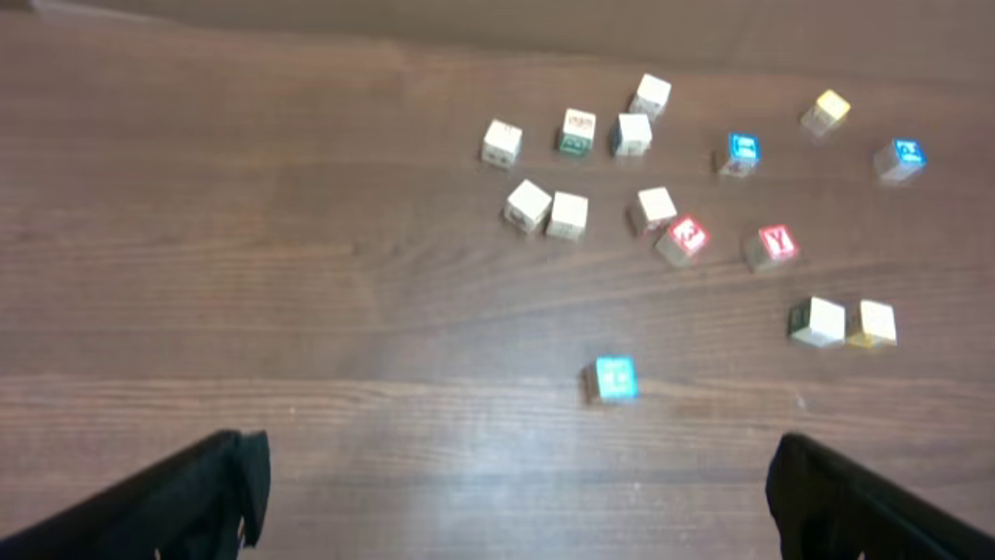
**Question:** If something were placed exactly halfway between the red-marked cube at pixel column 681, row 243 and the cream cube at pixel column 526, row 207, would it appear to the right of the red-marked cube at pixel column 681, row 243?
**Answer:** No.

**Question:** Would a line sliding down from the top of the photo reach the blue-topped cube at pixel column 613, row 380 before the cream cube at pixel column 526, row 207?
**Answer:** No.

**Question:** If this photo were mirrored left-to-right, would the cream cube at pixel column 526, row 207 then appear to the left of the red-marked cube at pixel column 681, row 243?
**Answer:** No.

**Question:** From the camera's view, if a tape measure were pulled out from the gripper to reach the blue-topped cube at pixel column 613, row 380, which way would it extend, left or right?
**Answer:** Right.

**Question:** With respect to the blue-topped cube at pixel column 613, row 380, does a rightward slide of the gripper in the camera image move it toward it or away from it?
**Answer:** Toward it.

